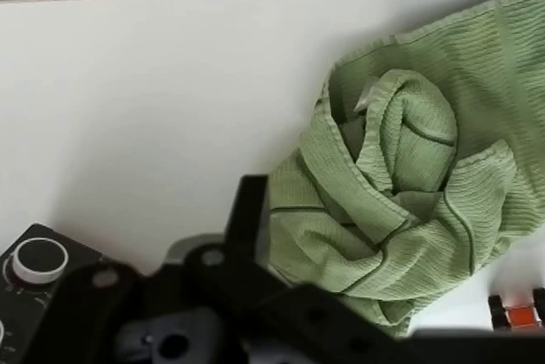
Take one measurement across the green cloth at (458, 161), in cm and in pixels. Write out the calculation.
Physical size ≈ 20.1 cm
Opposite edges: (367, 46), (518, 237)
Size in pixels = √((518 − 367)² + (237 − 46)²) = 243 px
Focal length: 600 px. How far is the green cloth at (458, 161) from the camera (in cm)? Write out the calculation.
Depth = focal length × physical size / size in pixels = 600 × 20.1 / 243 = 49.6 cm
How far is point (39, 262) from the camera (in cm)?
50.4
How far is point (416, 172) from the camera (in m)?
0.49
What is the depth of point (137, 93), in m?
0.53
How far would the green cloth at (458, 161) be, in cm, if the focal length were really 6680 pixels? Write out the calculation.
Depth = focal length × physical size / size in pixels = 6680 × 20.1 / 243 = 552.5 cm
